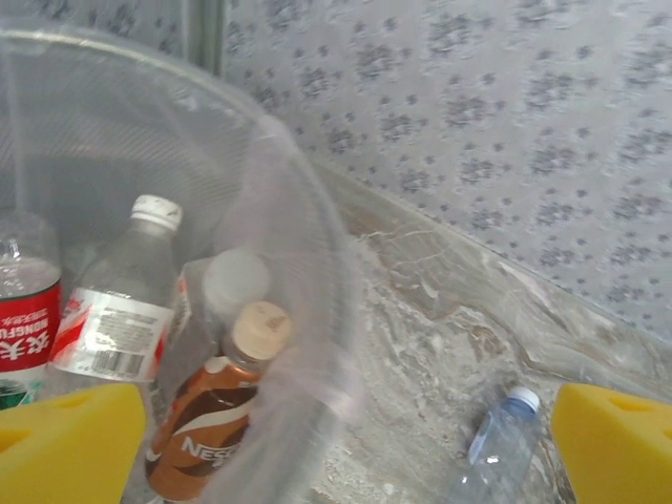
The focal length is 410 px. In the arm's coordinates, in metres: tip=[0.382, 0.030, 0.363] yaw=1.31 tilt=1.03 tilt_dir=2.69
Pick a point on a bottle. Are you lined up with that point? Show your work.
Bottle: pixel (204, 427)
Where the gripper would land, going straight down: (286, 446)
Gap right in the image: about -0.032 m
Gap up in the image: about 0.022 m
Image right, in the arm's axes = (cos(yaw), sin(yaw)) = (cos(1.31), sin(1.31)) = (0.258, 0.966)
Image up, in the arm's axes = (-sin(yaw), cos(yaw)) = (-0.966, 0.258)
Move = gap right * image right + gap up * image up = -0.032 * (0.258, 0.966) + 0.022 * (-0.966, 0.258) = (-0.030, -0.025) m
Target = tip + move = (0.382, 0.030) + (-0.030, -0.025) = (0.352, 0.005) m
Distance to move = sqrt((-0.030)^2 + (-0.025)^2) = 0.039 m
Lined up (within 0.02 m)? 0.039 >= 0.02, so no
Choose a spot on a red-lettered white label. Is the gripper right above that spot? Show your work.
Red-lettered white label: pixel (110, 336)
Where the gripper would land, going straight down: (286, 446)
Gap right in the image: about -0.095 m
Gap up in the image: about 0.068 m
Image right, in the arm's axes = (cos(yaw), sin(yaw)) = (cos(1.31), sin(1.31)) = (0.258, 0.966)
Image up, in the arm's axes = (-sin(yaw), cos(yaw)) = (-0.966, 0.258)
Move = gap right * image right + gap up * image up = -0.095 * (0.258, 0.966) + 0.068 * (-0.966, 0.258) = (-0.090, -0.074) m
Target = tip + move = (0.382, 0.030) + (-0.090, -0.074) = (0.292, -0.044) m
Distance to move = sqrt((-0.090)^2 + (-0.074)^2) = 0.117 m
Lined up (within 0.02 m)? 0.117 >= 0.02, so no
